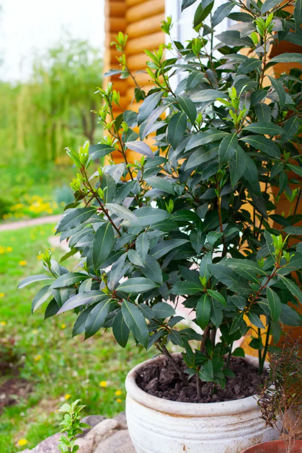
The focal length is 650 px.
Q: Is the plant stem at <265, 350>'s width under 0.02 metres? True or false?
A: true
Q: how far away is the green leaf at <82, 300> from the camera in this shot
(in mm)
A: The green leaf at <82, 300> appears at a camera distance of 1381 millimetres.
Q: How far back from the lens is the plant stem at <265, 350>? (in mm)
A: In this image, the depth of the plant stem at <265, 350> is roughly 1669 millimetres.
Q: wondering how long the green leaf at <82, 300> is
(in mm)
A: The true length of the green leaf at <82, 300>, not its pixel size, is 98 millimetres.
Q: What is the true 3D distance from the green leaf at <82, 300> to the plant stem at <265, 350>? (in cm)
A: A straight line from the green leaf at <82, 300> to the plant stem at <265, 350> would be 54.5 centimetres long.
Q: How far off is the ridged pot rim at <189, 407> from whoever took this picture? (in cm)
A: Looking through the camera, the ridged pot rim at <189, 407> is about 146.9 centimetres away.
